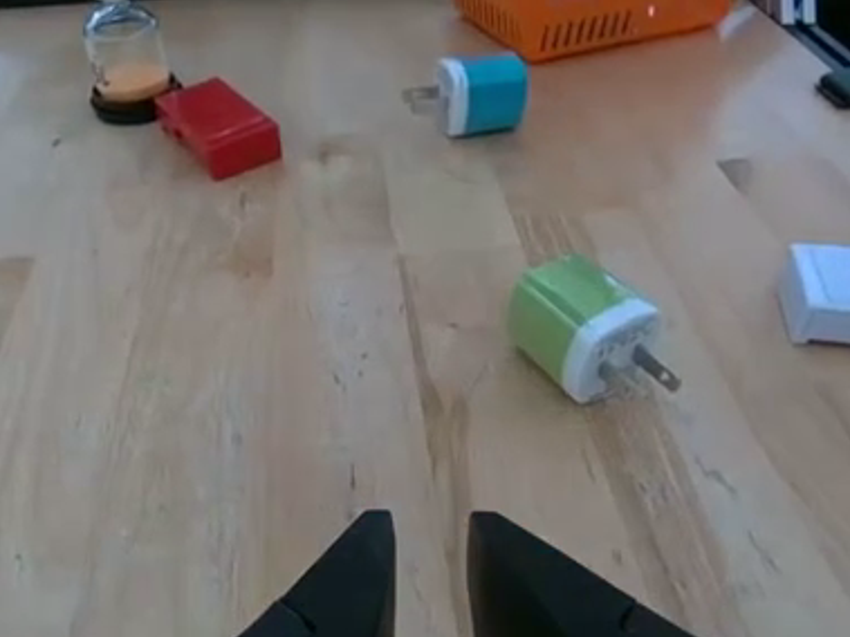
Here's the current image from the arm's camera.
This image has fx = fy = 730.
- How far forward must the end effector still travel before its fingertips draw even with the red block at <209, 117>?
A. 20 in
B. 5 in
C. 10 in
D. 2 in
- C.
- Does the small blue-and-white plug block at <474, 97> lie closer than 22 in to the tips of the claw?
A. Yes
B. No
- A.
- The red block at <209, 117> - up or down from the gripper axis in the wrist image?
A. down
B. up
- B.
- Would the gripper have to move left or right to meet the red block at <209, 117>?
A. left
B. right
- A.
